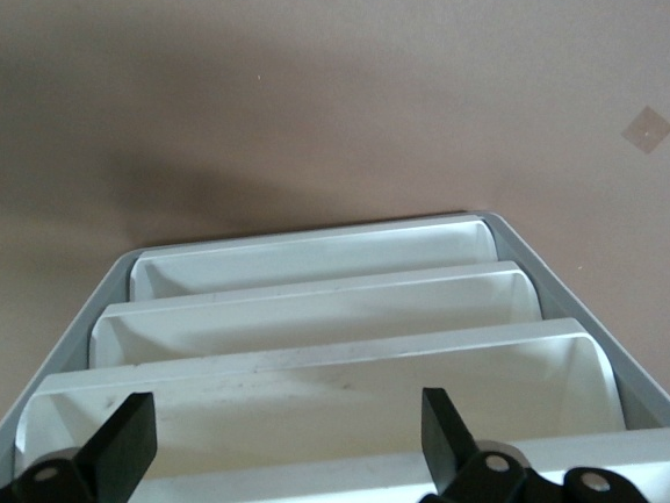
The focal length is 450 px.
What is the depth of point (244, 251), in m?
0.33
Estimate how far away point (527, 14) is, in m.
0.28
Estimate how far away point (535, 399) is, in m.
0.21
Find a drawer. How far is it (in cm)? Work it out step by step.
Location: (315, 406)
Endpoints: (18, 434), (613, 372)
Size in the image = sqrt((613 - 18)^2 + (434 - 372)^2) = 598 px
Actual size ≈ 25.6 cm
Distance from the camera = focal length * actual size / size in the image = 450 * 25.6 / 598 = 19.3 cm
